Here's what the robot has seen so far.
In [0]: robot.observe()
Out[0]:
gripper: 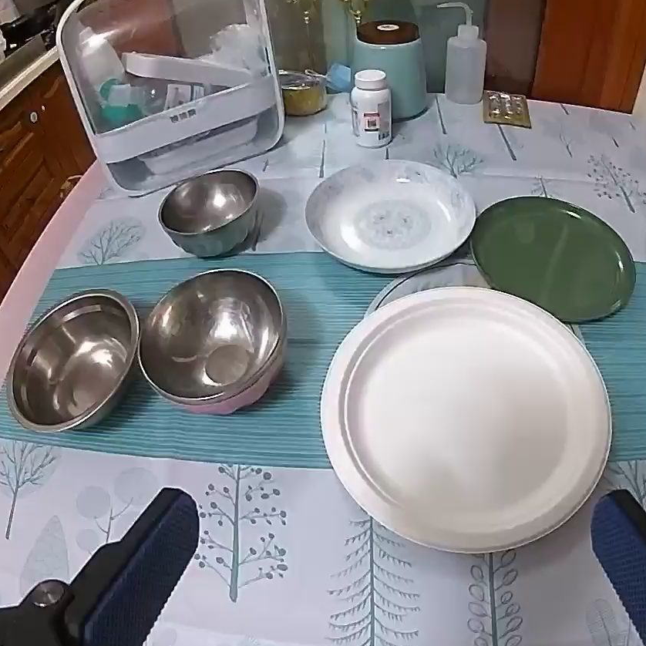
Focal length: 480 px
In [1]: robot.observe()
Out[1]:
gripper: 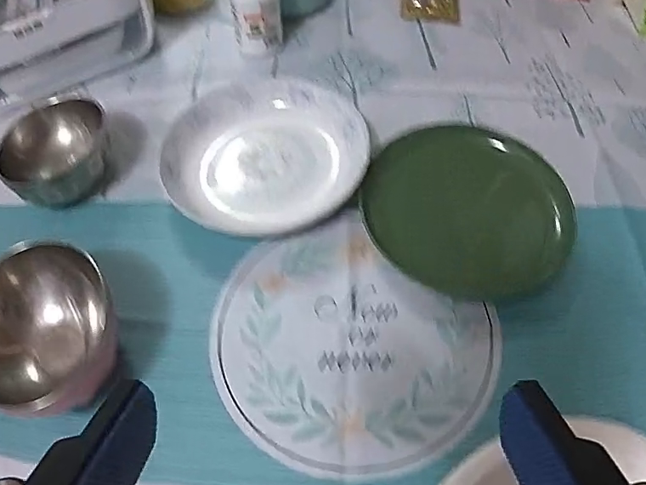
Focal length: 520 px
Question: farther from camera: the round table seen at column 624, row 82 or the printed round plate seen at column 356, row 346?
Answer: The round table.

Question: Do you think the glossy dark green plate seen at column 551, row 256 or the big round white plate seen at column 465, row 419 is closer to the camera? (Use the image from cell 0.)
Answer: the big round white plate

